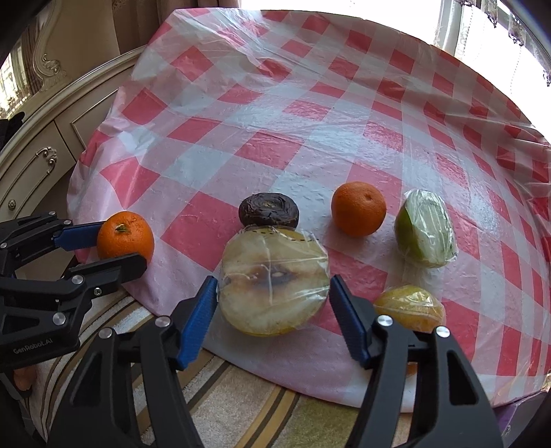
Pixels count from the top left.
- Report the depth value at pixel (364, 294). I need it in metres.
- 0.130 metres
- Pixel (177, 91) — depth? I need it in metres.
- 0.257 metres
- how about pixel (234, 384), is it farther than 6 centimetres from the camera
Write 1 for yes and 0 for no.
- 1
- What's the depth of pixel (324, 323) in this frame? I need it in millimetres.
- 121 millimetres
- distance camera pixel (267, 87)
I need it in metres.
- 0.313 metres
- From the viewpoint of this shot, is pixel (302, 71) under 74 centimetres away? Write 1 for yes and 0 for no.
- 1
